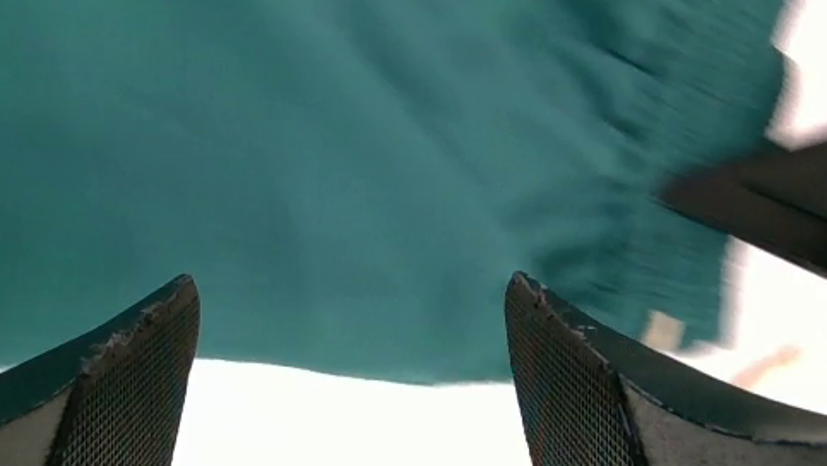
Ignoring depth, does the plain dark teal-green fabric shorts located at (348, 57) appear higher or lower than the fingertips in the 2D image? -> higher
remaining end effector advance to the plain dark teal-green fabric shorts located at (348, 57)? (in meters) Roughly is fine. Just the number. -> 0.12
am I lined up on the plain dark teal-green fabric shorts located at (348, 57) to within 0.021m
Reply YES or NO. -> NO
